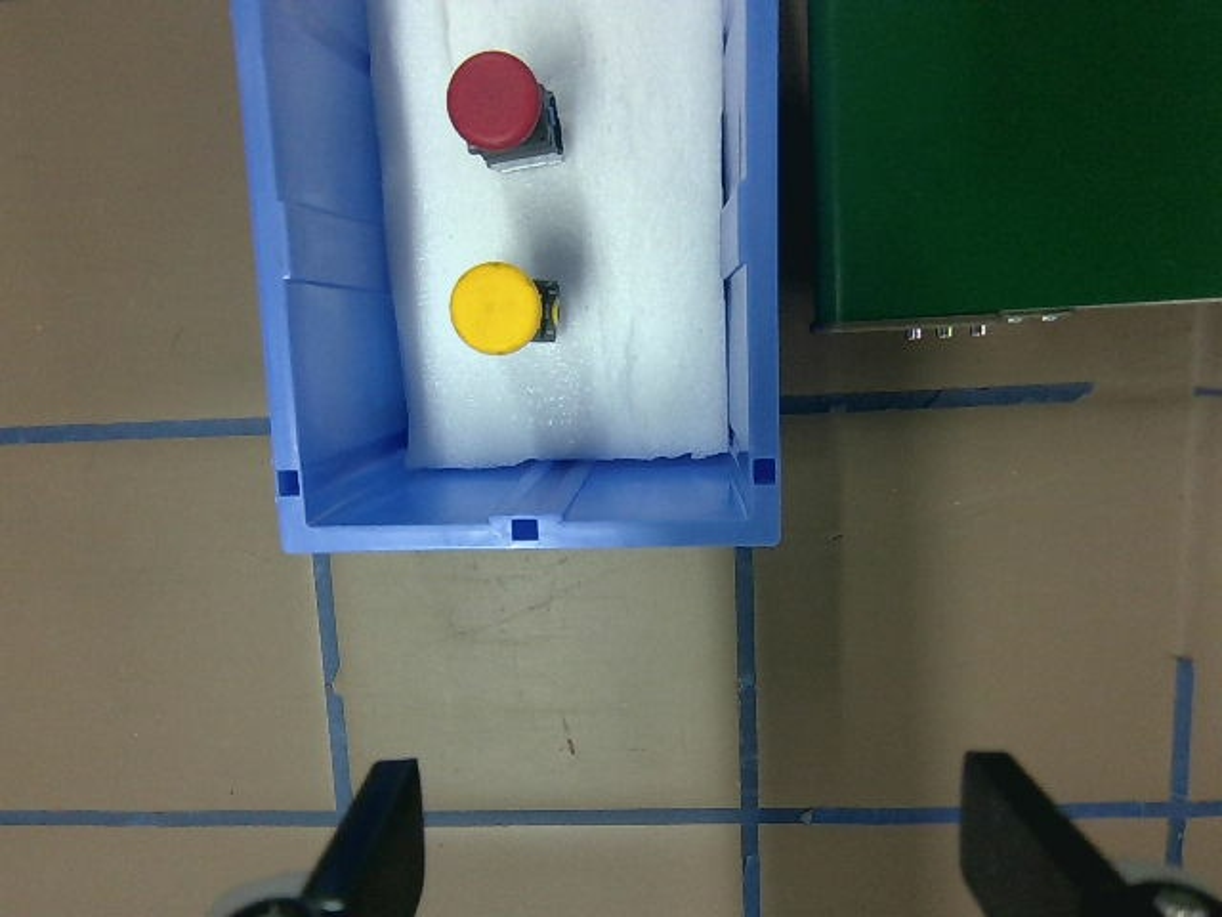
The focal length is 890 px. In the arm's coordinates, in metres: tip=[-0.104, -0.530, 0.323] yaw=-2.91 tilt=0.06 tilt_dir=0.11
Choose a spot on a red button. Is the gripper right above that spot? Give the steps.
Red button: at (493, 100)
Going straight down, the gripper lands at: (679, 502)
Error right in the image ≈ -0.073 m
Error up in the image ≈ 0.182 m
Image right, in the arm's axes = (cos(yaw), sin(yaw)) = (cos(-2.91), sin(-2.91)) = (-0.973, -0.230)
Image up, in the arm's axes = (-sin(yaw), cos(yaw)) = (0.230, -0.973)
Move = error right * image right + error up * image up = -0.073 * (-0.973, -0.230) + 0.182 * (0.230, -0.973) = (0.113, -0.160) m
Target = tip + move = (-0.104, -0.530) + (0.113, -0.160) = (0.009, -0.690) m
Length of the move = sqrt(0.113^2 + (-0.160)^2) = 0.196 m
Lined up (within 0.02 m)? 0.196 >= 0.02, so no
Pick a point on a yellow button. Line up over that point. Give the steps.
Yellow button: at (493, 300)
Going straight down, the gripper lands at: (679, 502)
Error right in the image ≈ -0.076 m
Error up in the image ≈ 0.103 m
Image right, in the arm's axes = (cos(yaw), sin(yaw)) = (cos(-2.91), sin(-2.91)) = (-0.973, -0.230)
Image up, in the arm's axes = (-sin(yaw), cos(yaw)) = (0.230, -0.973)
Move = error right * image right + error up * image up = -0.076 * (-0.973, -0.230) + 0.103 * (0.230, -0.973) = (0.098, -0.083) m
Target = tip + move = (-0.104, -0.530) + (0.098, -0.083) = (-0.006, -0.613) m
Length of the move = sqrt(0.098^2 + (-0.083)^2) = 0.128 m
Lined up already (within 0.02 m)? 0.128 >= 0.02, so no
